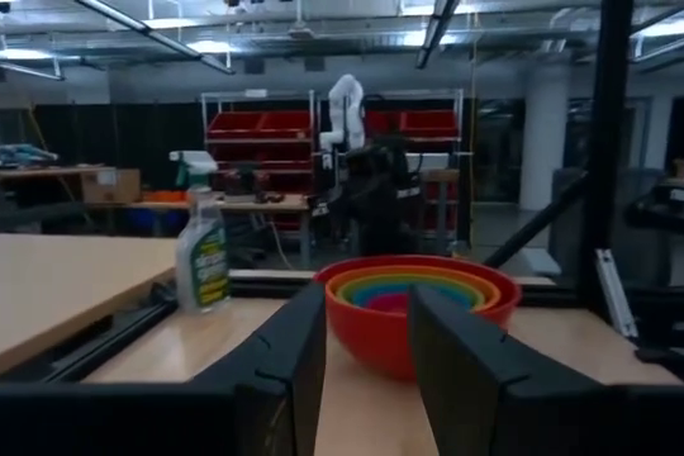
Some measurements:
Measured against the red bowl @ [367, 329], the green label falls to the left in the image.
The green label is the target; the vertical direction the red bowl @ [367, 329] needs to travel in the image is up.
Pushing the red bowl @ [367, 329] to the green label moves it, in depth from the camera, farther
